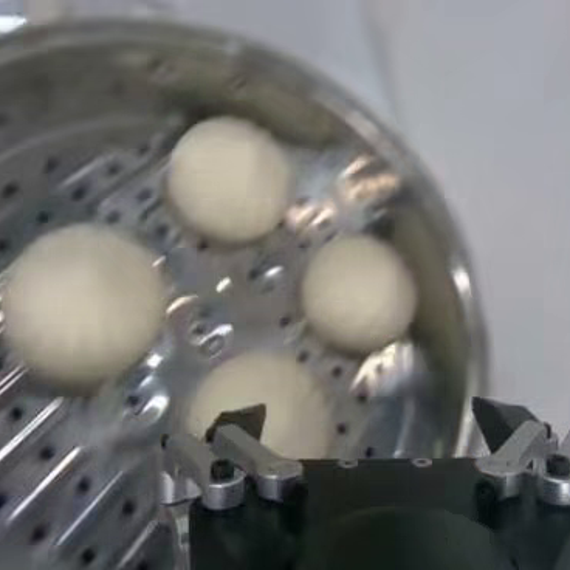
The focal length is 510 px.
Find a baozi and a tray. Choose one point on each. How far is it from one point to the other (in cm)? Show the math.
Baozi: pixel (360, 291), depth ≈ 29.7 cm
Tray: pixel (20, 442), depth ≈ 23.5 cm
Difference across the image ≈ 17.4 cm
Depth difference = 29.7 − 23.5 = 6.2 cm
Total distance = √(difference across the image² + depth difference²) = √(17.4² + 6.2²) = 18.5 cm
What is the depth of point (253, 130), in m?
0.308
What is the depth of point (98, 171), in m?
0.304
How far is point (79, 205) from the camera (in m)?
0.291
